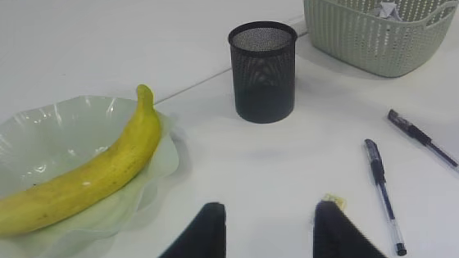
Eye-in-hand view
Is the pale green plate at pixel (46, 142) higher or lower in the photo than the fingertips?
higher

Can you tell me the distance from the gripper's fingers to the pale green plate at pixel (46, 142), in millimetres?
~413 millimetres

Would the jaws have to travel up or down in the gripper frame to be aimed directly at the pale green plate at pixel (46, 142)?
down

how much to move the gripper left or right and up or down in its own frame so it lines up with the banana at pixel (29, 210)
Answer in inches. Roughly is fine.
8 inches to the left, 5 inches down

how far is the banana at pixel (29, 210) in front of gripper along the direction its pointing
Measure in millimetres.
~210 millimetres

